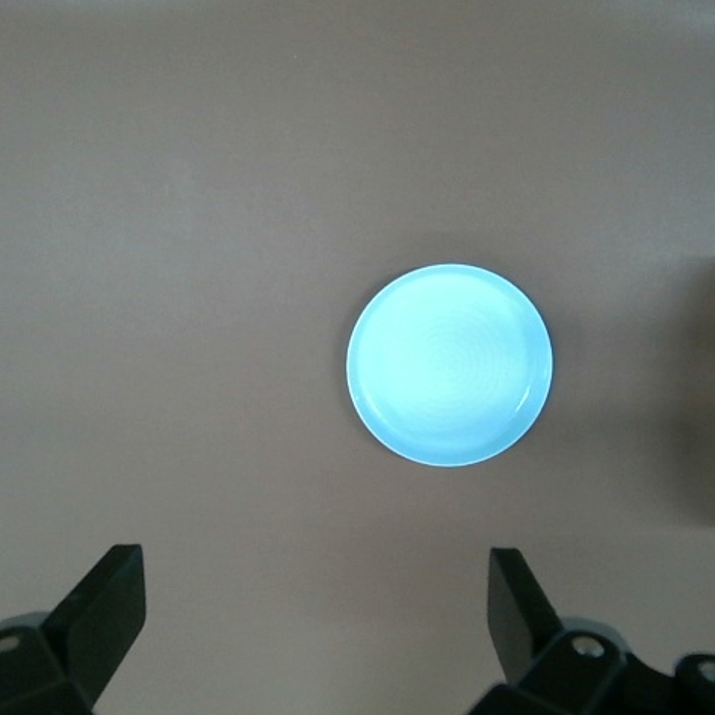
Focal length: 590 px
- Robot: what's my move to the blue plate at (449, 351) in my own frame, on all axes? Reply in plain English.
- The blue plate is 0.099 m to the right, 0.036 m up and 0.378 m forward.
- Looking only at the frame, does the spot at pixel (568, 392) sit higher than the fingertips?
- Yes.
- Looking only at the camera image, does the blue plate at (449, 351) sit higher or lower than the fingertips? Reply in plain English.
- The blue plate at (449, 351) is higher in the camera image.
